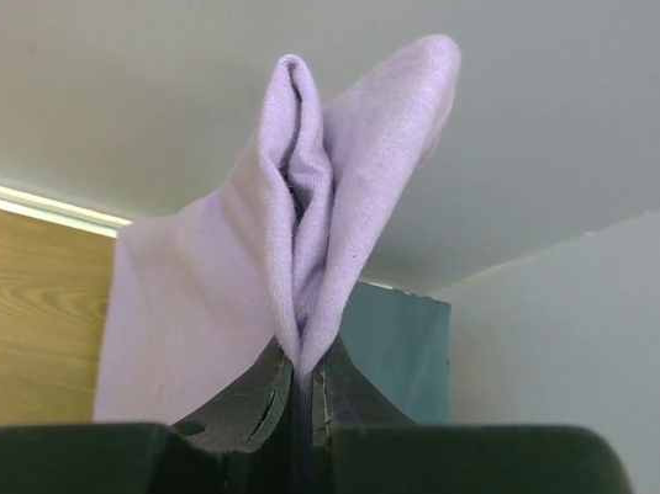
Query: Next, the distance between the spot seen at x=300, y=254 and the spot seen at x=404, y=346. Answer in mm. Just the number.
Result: 303
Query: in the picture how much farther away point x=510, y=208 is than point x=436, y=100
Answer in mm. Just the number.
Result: 222
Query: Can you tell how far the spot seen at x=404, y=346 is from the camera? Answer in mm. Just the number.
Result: 405
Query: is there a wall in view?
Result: Yes, a pale one.
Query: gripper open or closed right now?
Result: It's closed, with the fingertips pinched together on some fabric.
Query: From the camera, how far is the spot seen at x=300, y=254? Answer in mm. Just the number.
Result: 121
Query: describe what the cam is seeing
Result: A dark gripper is pinching a piece of light purple fabric, with a teal item, a wood-look surface and pale walls behind it.
